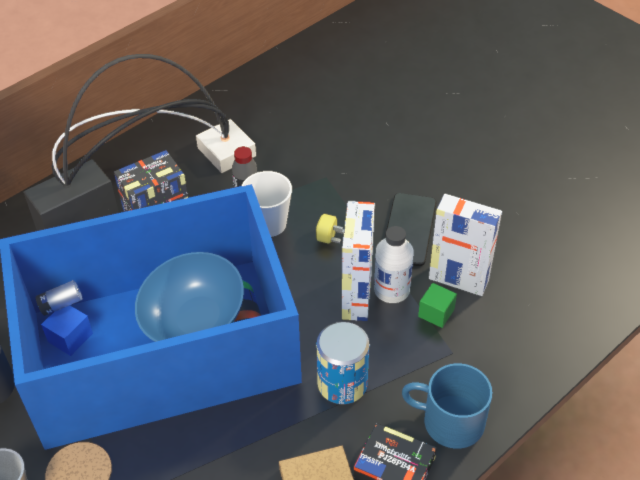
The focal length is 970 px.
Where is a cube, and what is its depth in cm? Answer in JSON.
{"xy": [437, 305], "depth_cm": 148.7}
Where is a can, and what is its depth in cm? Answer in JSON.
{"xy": [342, 362], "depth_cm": 134.1}
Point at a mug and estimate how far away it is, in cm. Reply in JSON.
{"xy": [455, 398], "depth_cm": 142.4}
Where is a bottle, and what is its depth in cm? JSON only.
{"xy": [393, 266], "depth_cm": 147.5}
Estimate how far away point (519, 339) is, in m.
1.496
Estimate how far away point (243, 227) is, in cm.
153.1
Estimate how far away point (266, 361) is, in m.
1.380
